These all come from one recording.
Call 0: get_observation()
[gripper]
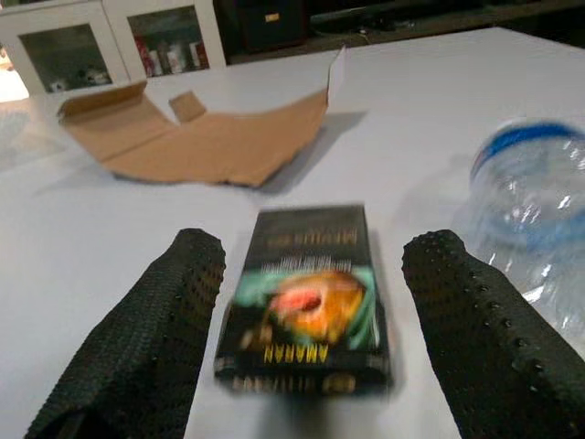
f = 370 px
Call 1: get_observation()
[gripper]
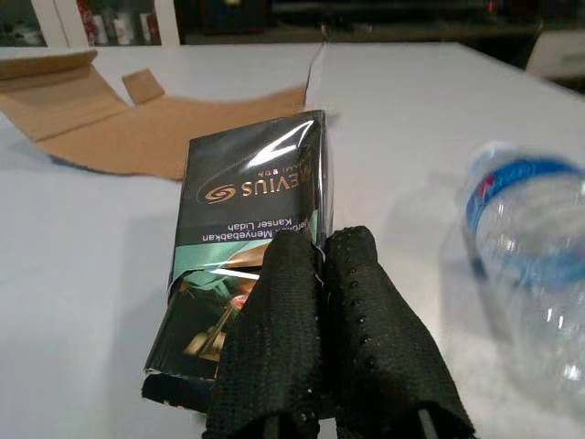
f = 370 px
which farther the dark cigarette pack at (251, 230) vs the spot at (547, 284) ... spot at (547, 284)
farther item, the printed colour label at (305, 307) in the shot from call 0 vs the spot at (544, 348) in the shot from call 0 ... printed colour label at (305, 307) in the shot from call 0
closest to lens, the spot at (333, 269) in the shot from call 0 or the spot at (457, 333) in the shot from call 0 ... spot at (457, 333) in the shot from call 0
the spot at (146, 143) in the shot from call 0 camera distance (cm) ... 36
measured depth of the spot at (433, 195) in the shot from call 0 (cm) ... 22
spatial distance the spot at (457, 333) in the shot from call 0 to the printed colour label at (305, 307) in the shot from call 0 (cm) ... 7
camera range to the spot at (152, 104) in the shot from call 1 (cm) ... 36
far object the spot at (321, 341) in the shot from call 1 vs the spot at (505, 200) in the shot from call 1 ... spot at (505, 200) in the shot from call 1
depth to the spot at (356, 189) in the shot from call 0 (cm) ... 24
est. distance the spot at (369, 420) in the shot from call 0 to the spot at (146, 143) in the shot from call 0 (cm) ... 32
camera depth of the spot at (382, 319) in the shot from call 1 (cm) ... 6
